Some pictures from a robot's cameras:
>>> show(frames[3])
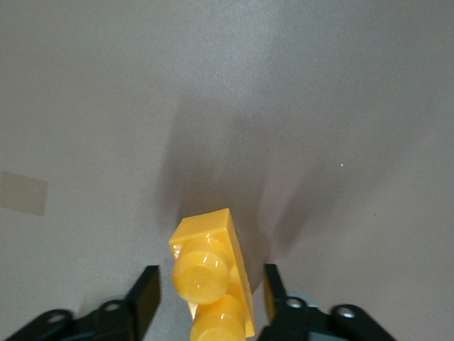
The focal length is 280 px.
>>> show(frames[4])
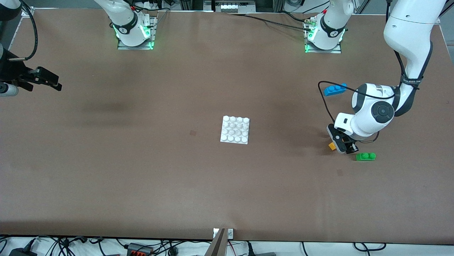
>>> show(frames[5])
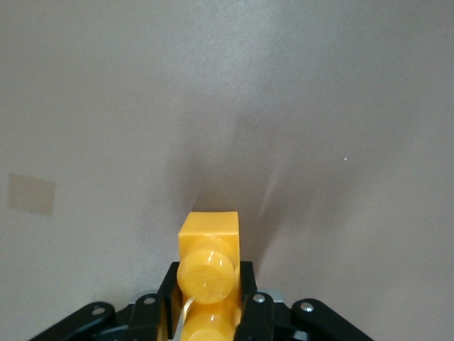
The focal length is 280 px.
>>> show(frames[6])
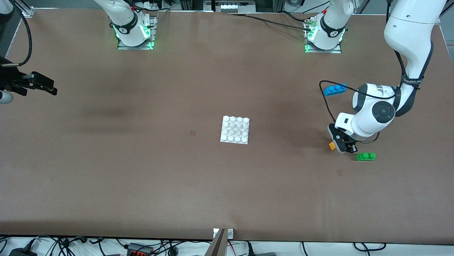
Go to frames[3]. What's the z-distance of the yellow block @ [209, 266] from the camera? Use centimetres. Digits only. 12.3
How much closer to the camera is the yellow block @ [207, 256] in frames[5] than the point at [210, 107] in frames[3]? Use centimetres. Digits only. 4.0
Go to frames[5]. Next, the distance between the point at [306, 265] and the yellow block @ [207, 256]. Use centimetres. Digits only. 8.4
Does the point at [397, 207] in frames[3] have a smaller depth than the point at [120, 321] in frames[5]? No.
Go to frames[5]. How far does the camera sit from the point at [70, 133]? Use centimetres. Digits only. 17.0
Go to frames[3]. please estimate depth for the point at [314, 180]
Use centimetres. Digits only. 16.7
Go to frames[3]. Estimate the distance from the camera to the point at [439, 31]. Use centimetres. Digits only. 15.4
